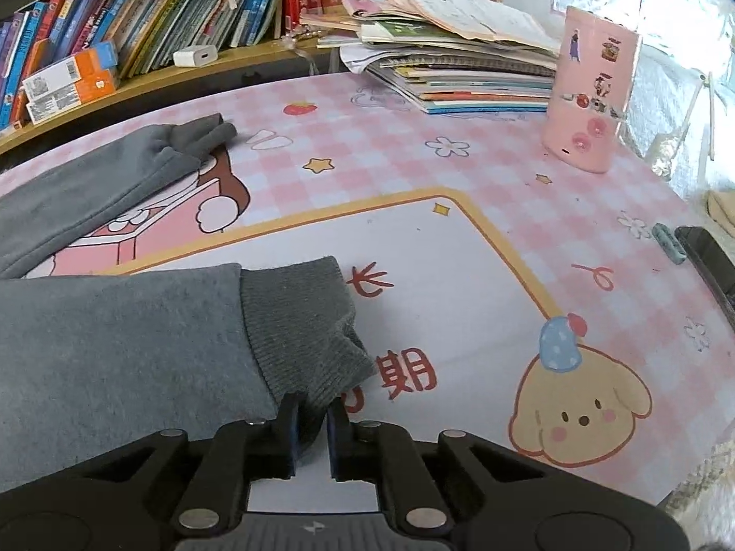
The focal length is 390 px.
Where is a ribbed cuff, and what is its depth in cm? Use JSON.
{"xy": [304, 327], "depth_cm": 16.5}
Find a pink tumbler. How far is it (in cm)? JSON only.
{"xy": [589, 94], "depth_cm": 24.3}
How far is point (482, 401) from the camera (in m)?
0.175
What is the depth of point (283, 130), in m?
0.366
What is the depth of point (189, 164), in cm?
31.9
